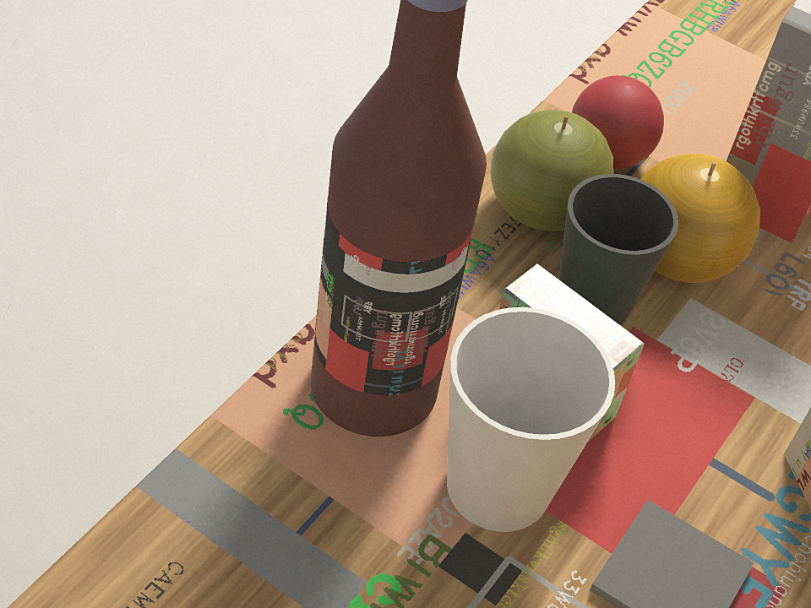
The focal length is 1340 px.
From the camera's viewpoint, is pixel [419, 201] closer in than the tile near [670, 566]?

Yep.

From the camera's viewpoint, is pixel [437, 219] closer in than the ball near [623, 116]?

Yep.

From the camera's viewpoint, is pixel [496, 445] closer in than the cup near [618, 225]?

Yep.

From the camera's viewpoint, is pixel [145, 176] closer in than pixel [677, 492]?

Nope.

